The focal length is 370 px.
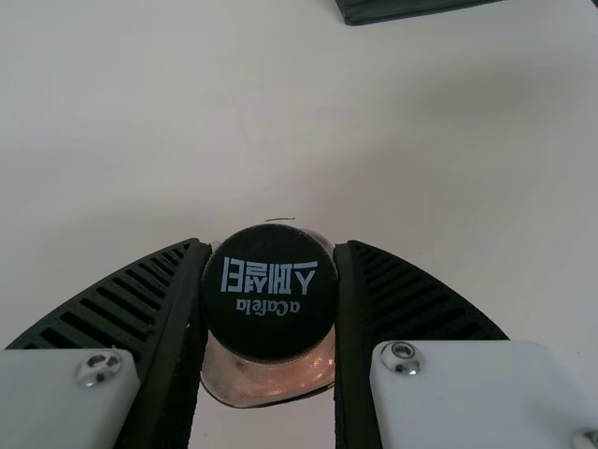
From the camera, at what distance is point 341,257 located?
0.374 ft

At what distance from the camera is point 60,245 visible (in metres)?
0.26

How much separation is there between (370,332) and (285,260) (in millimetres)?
32

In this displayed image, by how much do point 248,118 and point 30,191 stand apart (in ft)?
0.59

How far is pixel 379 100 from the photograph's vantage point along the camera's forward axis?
328 mm

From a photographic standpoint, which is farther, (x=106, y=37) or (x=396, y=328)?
(x=106, y=37)

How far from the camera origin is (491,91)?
0.34 metres

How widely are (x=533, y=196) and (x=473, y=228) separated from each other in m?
0.06

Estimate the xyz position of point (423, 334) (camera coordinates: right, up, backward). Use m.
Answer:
(0.029, -0.026, -0.083)

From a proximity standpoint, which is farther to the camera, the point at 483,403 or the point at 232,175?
the point at 232,175

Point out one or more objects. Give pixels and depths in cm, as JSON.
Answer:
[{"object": "coffee bottle", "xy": [268, 304], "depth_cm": 9.9}, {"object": "screw", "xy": [402, 353], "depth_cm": 7.1}]

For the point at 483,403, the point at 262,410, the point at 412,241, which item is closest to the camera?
the point at 483,403

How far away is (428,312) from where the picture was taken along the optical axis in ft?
0.29

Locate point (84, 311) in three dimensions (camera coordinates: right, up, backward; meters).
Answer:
(-0.051, -0.022, -0.085)

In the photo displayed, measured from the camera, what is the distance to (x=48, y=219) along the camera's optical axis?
0.887 ft

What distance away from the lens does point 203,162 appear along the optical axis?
11.62 inches

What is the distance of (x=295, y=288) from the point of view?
0.10m

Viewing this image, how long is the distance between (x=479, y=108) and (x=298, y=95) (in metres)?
0.17
